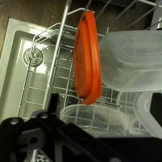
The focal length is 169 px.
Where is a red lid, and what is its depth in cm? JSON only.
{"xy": [87, 60], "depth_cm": 25.3}
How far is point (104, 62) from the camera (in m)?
0.33
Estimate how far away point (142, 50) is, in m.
0.33
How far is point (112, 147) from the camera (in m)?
0.09
